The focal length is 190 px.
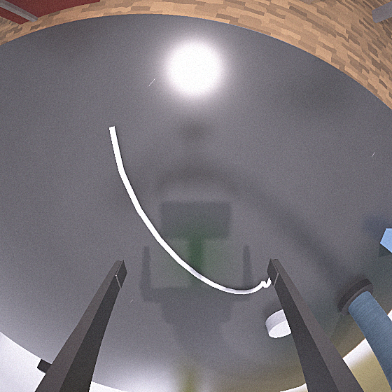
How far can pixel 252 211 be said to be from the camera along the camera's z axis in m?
0.198

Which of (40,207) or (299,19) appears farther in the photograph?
(299,19)

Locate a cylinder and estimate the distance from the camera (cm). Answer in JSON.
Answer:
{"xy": [278, 325], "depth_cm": 23.6}

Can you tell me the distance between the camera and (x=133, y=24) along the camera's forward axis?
0.430 ft

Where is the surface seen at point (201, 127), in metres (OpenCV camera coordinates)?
(0.006, -0.064, 0.170)

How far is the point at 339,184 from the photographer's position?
0.188m

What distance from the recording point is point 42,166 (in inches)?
7.03

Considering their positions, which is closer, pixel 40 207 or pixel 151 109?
pixel 151 109

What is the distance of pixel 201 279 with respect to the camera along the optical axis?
22.2 cm

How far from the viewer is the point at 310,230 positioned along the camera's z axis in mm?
208

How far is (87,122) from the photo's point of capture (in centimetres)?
16.5

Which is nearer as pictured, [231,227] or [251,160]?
[251,160]

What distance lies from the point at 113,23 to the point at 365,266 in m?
0.518

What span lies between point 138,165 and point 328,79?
8.94 inches

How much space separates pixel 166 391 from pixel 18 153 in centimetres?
84.1

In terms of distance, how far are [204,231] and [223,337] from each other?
23.7 cm

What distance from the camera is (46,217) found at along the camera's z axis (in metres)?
0.201

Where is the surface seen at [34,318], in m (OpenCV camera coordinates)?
(-0.424, 0.321, 0.301)
